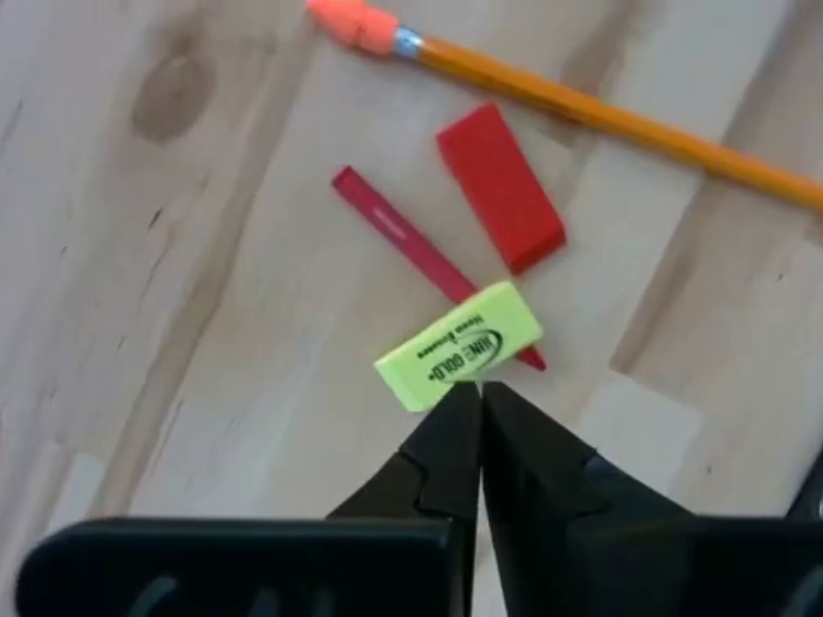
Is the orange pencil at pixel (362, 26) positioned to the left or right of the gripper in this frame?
Looks like left.
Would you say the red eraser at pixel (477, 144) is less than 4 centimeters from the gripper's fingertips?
no
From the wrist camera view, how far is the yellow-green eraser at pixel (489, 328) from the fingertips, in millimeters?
My estimate: 58 millimeters.
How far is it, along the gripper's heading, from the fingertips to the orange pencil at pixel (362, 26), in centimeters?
Roughly 7.4 centimeters.
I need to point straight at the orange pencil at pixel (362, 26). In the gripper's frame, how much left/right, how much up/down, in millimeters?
The gripper should go 31 millimeters left and 78 millimeters up.
